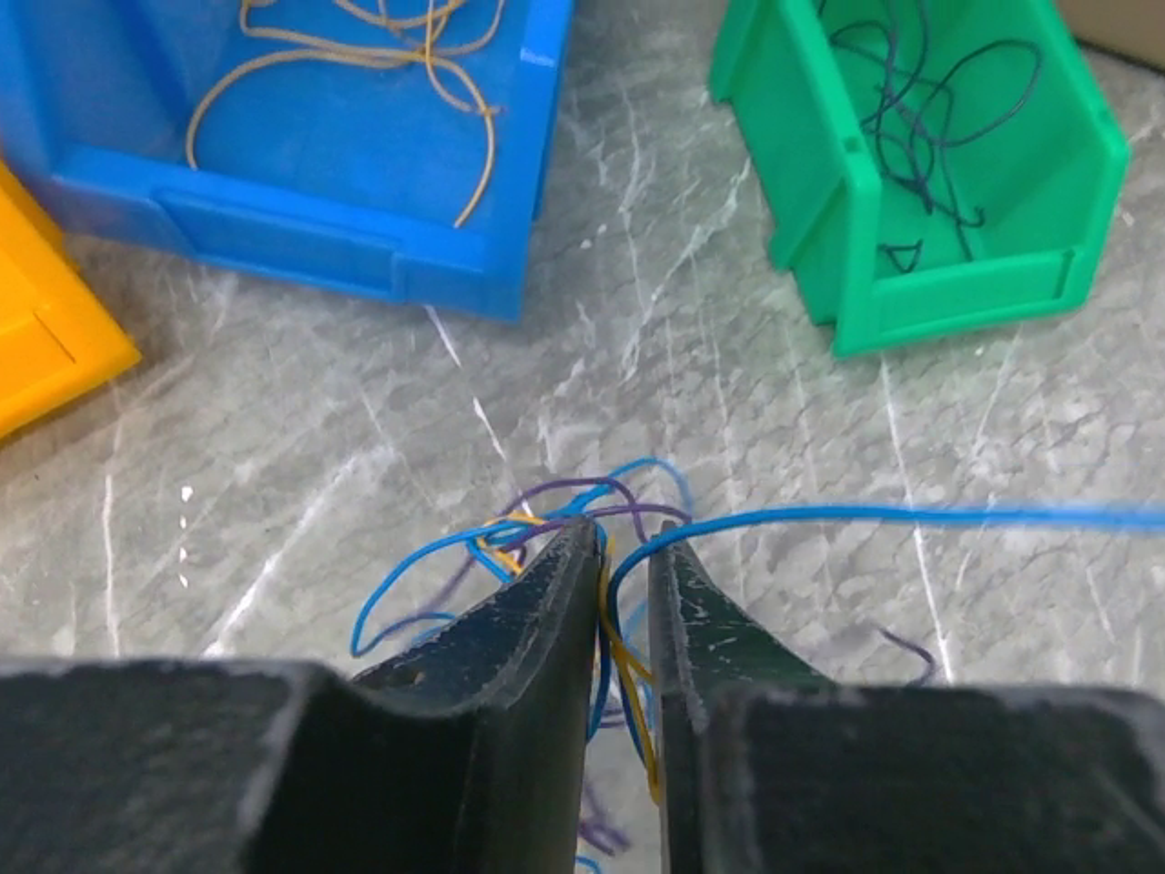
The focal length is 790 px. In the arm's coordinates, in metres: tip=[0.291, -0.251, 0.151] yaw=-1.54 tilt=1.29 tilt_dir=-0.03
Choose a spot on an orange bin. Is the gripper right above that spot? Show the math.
Orange bin: at (8, 341)
Spot straight below the gripper: (550, 638)
Error right in the picture ≈ -0.165 m
Error up in the picture ≈ 0.069 m
Picture right, in the arm's axes = (cos(yaw), sin(yaw)) = (cos(-1.54), sin(-1.54)) = (0.031, -1.000)
Picture up, in the arm's axes = (-sin(yaw), cos(yaw)) = (1.000, 0.031)
Move = error right × picture right + error up × picture up = -0.165 × (0.031, -1.000) + 0.069 × (1.000, 0.031) = (0.064, 0.167) m
Goal = tip + move = (0.291, -0.251) + (0.064, 0.167) = (0.355, -0.084) m
Length of the move = √(0.064² + 0.167²) = 0.179 m
Lined up (within 0.02 m)? 0.179 ≥ 0.02, so no
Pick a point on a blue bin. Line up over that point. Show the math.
Blue bin: at (339, 155)
Spot straight below the gripper: (550, 638)
Error right in the picture ≈ -0.097 m
Error up in the picture ≈ 0.180 m
Picture right, in the arm's axes = (cos(yaw), sin(yaw)) = (cos(-1.54), sin(-1.54)) = (0.031, -1.000)
Picture up, in the arm's axes = (-sin(yaw), cos(yaw)) = (1.000, 0.031)
Move = error right × picture right + error up × picture up = -0.097 × (0.031, -1.000) + 0.180 × (1.000, 0.031) = (0.177, 0.103) m
Goal = tip + move = (0.291, -0.251) + (0.177, 0.103) = (0.468, -0.148) m
Length of the move = √(0.177² + 0.103²) = 0.205 m
Lined up before moving (within 0.02 m)? 0.205 ≥ 0.02, so no
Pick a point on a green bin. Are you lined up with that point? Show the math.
Green bin: at (796, 82)
Spot straight below the gripper: (550, 638)
Error right in the picture ≈ 0.072 m
Error up in the picture ≈ 0.199 m
Picture right, in the arm's axes = (cos(yaw), sin(yaw)) = (cos(-1.54), sin(-1.54)) = (0.031, -1.000)
Picture up, in the arm's axes = (-sin(yaw), cos(yaw)) = (1.000, 0.031)
Move = error right × picture right + error up × picture up = 0.072 × (0.031, -1.000) + 0.199 × (1.000, 0.031) = (0.201, -0.066) m
Goal = tip + move = (0.291, -0.251) + (0.201, -0.066) = (0.492, -0.317) m
Length of the move = √(0.201² + (-0.066)²) = 0.212 m
Lined up (within 0.02 m)? 0.212 ≥ 0.02, so no
